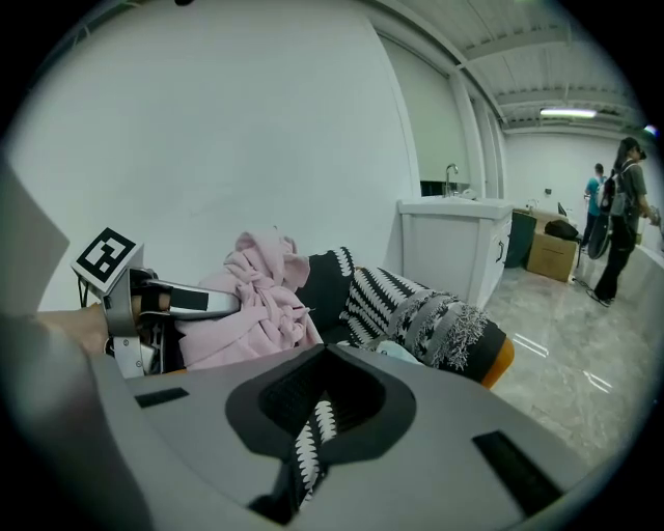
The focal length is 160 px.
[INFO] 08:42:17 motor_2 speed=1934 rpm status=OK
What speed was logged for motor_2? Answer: 1934 rpm
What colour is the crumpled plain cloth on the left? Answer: The crumpled plain cloth is pale pink.
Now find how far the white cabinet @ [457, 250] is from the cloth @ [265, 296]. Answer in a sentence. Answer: My estimate is 76.3 centimeters.
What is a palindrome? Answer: A palindrome is a word or phrase that reads the same forwards and backwards.
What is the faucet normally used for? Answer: It is used to turn on and direct running water.
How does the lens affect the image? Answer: Fisheye distortion with dark corners
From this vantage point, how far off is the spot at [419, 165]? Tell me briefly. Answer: About 97.0 centimeters.
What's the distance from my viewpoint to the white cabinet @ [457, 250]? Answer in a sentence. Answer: It's 58.3 centimeters away.
